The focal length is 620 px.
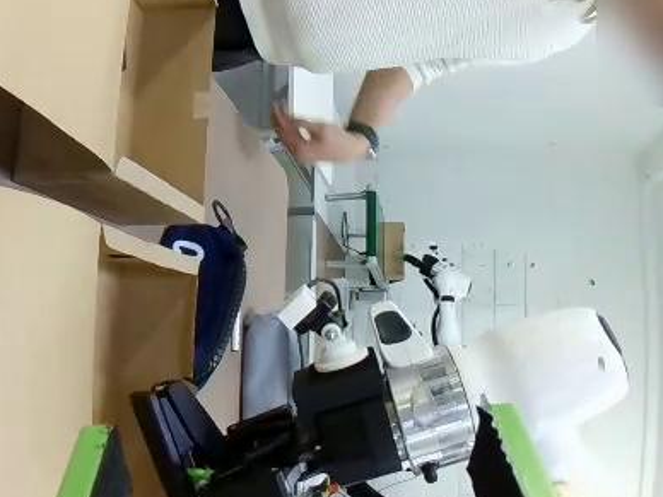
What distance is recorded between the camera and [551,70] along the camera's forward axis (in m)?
2.875

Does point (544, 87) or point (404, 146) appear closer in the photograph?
point (544, 87)

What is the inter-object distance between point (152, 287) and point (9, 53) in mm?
339

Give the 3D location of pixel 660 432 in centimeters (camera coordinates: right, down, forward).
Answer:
(189.6, 101.8, 309.0)

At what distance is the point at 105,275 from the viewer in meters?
0.550

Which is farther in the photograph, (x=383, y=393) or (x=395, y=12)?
(x=395, y=12)

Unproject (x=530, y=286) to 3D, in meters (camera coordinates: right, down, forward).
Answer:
(1.165, 0.211, 3.495)

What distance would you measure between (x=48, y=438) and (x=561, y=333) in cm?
35.7

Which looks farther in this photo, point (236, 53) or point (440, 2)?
point (236, 53)

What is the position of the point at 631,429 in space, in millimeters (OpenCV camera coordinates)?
(1764, 1023, 3218)

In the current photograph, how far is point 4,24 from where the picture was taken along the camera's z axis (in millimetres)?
251

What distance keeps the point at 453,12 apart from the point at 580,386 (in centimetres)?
57.9

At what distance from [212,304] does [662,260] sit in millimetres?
3372

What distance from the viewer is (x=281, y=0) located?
2.666ft

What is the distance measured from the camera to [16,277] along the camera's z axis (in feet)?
0.975

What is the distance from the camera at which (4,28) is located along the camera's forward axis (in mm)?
251

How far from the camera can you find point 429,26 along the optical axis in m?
0.834

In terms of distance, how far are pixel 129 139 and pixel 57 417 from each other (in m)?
0.344

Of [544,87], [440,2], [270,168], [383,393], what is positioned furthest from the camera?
[544,87]

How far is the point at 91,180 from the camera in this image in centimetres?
40.3

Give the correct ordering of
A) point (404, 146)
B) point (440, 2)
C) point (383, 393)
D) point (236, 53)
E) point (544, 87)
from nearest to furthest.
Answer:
point (383, 393)
point (440, 2)
point (236, 53)
point (544, 87)
point (404, 146)

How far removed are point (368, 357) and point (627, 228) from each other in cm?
352.3

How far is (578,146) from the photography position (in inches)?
139.68
